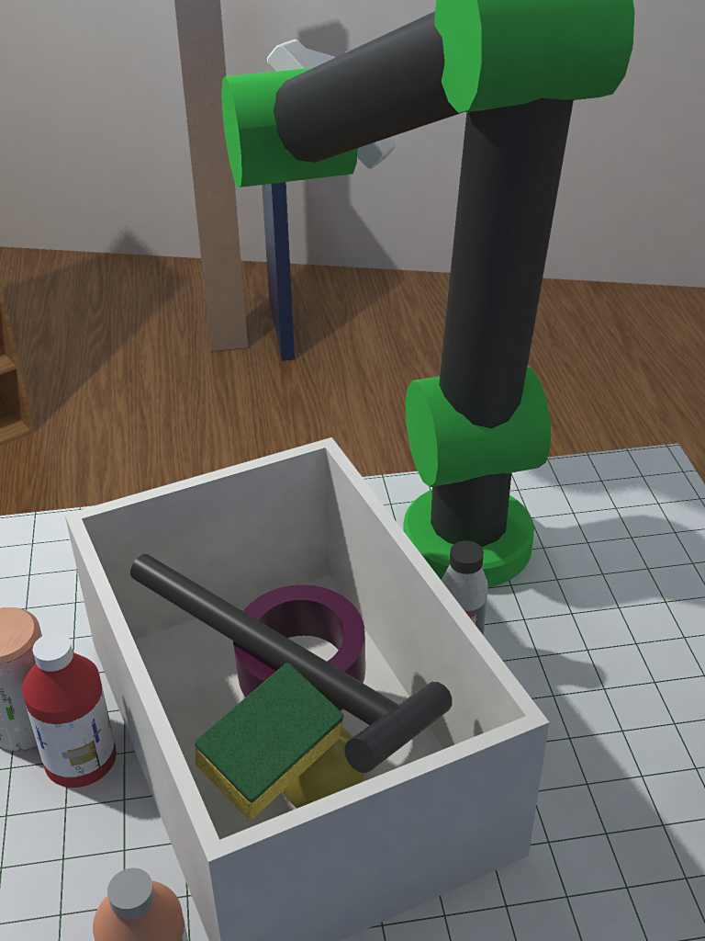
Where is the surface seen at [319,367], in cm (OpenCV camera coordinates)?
(-9.3, -29.5, 319.8)

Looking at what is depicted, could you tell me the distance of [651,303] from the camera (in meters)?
3.459

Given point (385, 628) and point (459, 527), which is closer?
point (385, 628)

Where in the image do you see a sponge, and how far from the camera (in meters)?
(268, 740), 0.829 meters

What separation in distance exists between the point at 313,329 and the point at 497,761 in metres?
2.639

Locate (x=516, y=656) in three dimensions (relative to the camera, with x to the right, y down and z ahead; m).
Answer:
(0.158, 0.180, 1.081)

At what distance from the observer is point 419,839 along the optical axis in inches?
32.36

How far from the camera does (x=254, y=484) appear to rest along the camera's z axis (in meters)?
1.052

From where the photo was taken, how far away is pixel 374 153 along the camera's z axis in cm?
120.3

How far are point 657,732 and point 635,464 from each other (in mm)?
394

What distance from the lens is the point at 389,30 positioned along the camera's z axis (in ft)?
10.417

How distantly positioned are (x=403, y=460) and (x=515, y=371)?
72.64 inches

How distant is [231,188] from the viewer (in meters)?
2.964

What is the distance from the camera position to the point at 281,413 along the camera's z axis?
302.4cm

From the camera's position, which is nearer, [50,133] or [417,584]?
[417,584]

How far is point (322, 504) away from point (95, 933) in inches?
18.36

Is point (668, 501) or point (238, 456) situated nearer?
point (668, 501)

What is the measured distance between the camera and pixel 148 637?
110.1 centimetres
